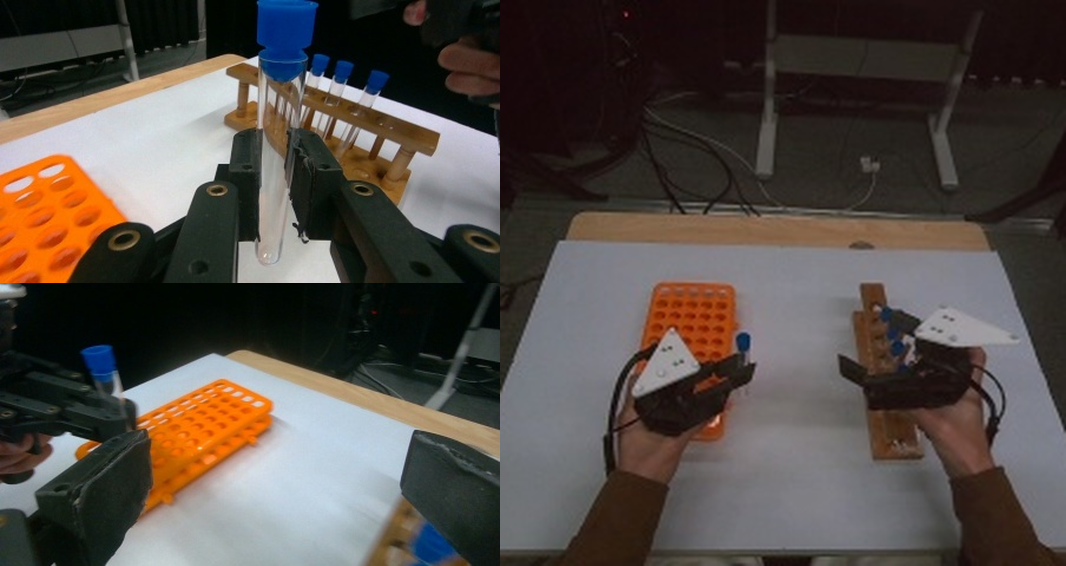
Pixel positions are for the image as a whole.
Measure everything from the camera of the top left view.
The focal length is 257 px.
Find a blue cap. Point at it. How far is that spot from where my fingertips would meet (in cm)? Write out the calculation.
Where the fingertips would meet: pixel (271, 158), depth ≈ 11.4 cm
Blue cap: pixel (285, 35), depth ≈ 5.6 cm
Forward = object depth - fingertip depth = 5.6 - 11.4 = -5.8 cm
Right of the fingertips ≈ -0.2 cm
Down from the fingertips ≈ -3.0 cm
Distance = √(forward² + right² + down²) = √((-5.8)² + (-0.2)² + (-3.0)²) = 6.5 cm
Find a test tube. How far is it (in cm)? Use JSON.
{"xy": [277, 177], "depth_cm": 8.2}
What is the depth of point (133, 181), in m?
0.275
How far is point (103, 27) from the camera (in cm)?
153.0
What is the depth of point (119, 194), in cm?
25.9
